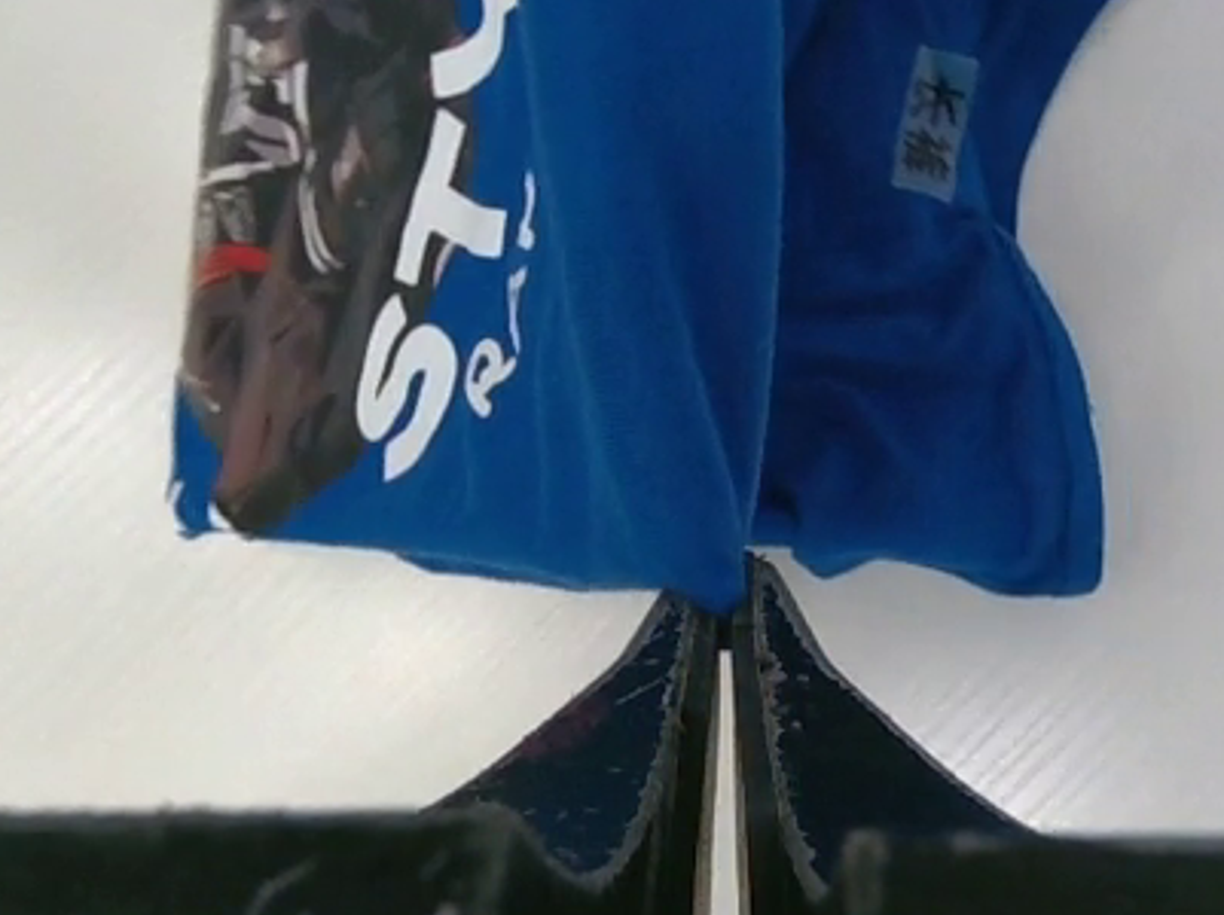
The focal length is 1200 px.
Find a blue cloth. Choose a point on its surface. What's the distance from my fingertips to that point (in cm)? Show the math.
Where the fingertips would meet: pixel (729, 590), depth ≈ 14.9 cm
Blue cloth: pixel (492, 190), depth ≈ 20.1 cm
Ahead = object depth − fingertip depth = 20.1 − 14.9 = 5.2 cm
Right of the fingertips ≈ -4.1 cm
Down from the fingertips ≈ -6.0 cm
Distance = √(ahead² + right² + down²) = √(5.2² + (-4.1)² + (-6.0)²) = 8.9 cm
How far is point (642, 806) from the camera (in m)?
0.077
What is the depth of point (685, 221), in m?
0.154
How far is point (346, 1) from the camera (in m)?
0.227
